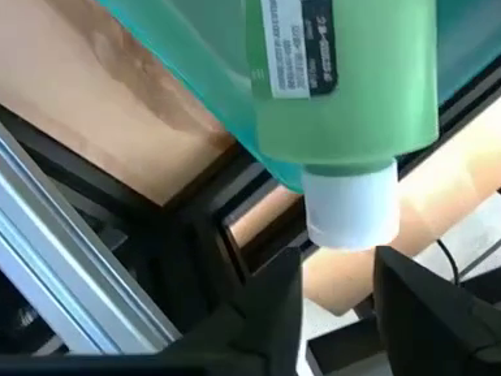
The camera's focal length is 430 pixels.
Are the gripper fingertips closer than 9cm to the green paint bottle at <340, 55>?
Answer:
yep
